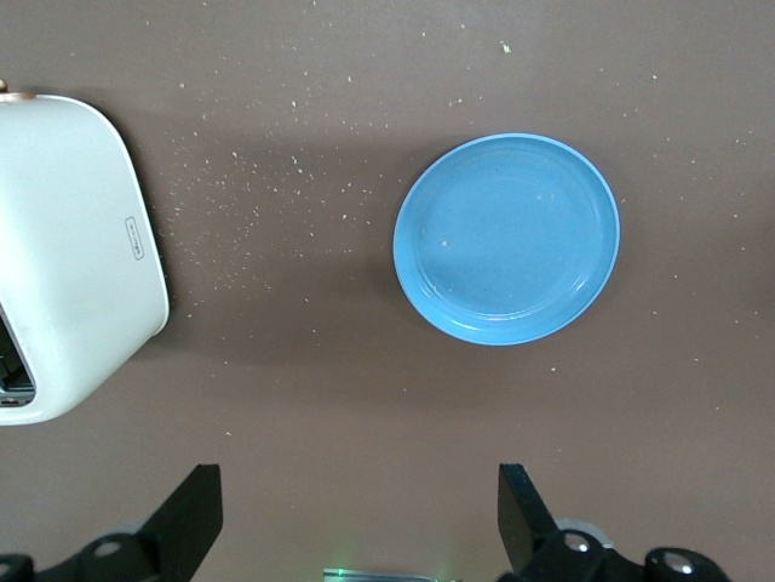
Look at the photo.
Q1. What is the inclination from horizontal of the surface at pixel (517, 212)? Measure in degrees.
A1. 2

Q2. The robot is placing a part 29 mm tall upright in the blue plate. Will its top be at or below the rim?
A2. no

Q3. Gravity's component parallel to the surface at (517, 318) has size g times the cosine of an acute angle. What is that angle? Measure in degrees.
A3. 64

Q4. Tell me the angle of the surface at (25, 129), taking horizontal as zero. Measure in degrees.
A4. 89

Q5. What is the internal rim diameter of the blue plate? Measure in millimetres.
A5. 186

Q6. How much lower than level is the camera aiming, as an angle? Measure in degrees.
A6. 65

